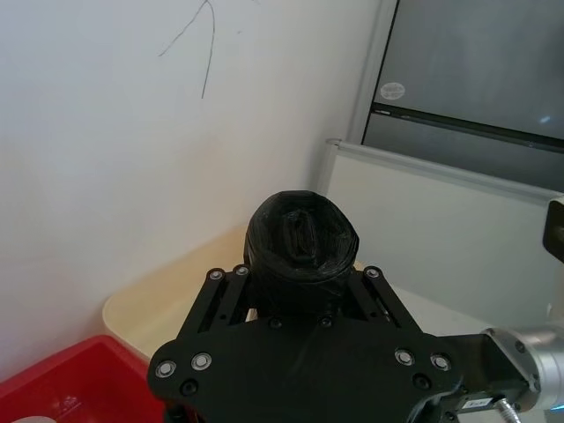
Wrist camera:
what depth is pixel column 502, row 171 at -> Looks like 1104 mm.
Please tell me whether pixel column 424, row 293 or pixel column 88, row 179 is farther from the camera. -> It's pixel column 424, row 293.
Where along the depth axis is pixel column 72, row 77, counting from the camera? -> Depth: 288 mm.
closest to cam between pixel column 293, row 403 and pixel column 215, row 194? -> Pixel column 293, row 403 is closer.
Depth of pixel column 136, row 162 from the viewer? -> About 386 mm.
